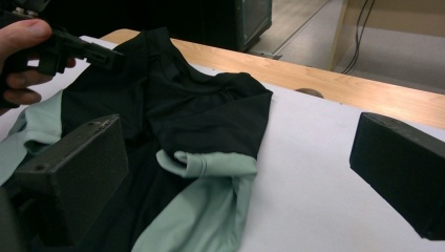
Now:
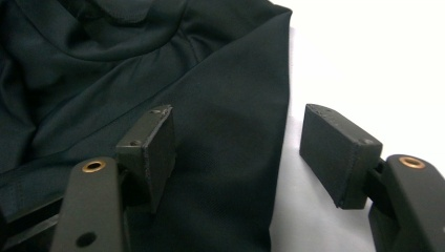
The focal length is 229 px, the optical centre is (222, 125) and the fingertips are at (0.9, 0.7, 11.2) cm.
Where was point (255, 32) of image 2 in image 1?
[257, 96]
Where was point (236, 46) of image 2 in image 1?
[249, 99]
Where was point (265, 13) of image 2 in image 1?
[262, 90]
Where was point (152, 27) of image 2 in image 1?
[211, 85]
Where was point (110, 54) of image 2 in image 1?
[188, 90]
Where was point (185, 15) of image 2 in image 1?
[229, 83]
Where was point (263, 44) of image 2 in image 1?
[260, 101]
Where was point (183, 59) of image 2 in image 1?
[223, 100]
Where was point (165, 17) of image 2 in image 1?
[219, 82]
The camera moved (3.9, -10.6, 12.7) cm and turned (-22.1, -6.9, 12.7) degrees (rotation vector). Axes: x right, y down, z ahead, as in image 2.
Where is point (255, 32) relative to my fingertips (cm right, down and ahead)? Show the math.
Match in image 1: (257, 96)
Lens distortion: small
With the camera's turn undone = (257, 96) rotated by (22.1, 6.9, -12.7) degrees = (274, -17)
Disparity in y = -17 - 32 = -49 px
Pixels from centre = -17 - 125 = -142 px
Depth = (focal length × move down - pixels from centre × move ahead) / disparity = (229 × (-10.6) - (-142) × 12.7) / (-49) = (-2427.4 - (-1803.4)) / (-49) = -624 / (-49) = 12.7 cm
Right of the camera = (x - centre x) × depth / focal length = (255 - 222) × 12.7 / 229 = 1.8 cm
Down from the camera = (y - centre y) × depth / focal length = (32 - 125) × 12.7 / 229 = -5.2 cm
From the fingertips = (right, down, depth) - fingertips = (1.8, -5.2, 12.7) - (0.9, 0.7, 11.2) = (0.9, -5.9, 1.5) cm
Would closing now pinch that exact spot? no
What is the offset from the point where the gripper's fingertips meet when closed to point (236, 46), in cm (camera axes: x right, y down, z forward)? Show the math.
Match in image 1: (249, 99)
Lens distortion: small
With the camera's turn undone = (249, 99) rotated by (22.1, 6.9, -12.7) degrees = (265, -11)
Disparity in y = -11 - 46 = -57 px
Pixels from centre = -11 - 125 = -136 px
Depth = (focal length × move down - pixels from centre × move ahead) / disparity = (229 × (-10.6) - (-136) × 12.7) / (-57) = (-2427.4 - (-1727.2)) / (-57) = -700.2 / (-57) = 12.3 cm
Right of the camera = (x - centre x) × depth / focal length = (236 - 222) × 12.3 / 229 = 0.8 cm
Down from the camera = (y - centre y) × depth / focal length = (46 - 125) × 12.3 / 229 = -4.2 cm
From the fingertips = (right, down, depth) - fingertips = (0.8, -4.2, 12.3) - (0.9, 0.7, 11.2) = (-0.1, -4.9, 1.1) cm
Would closing now pinch that exact spot? no
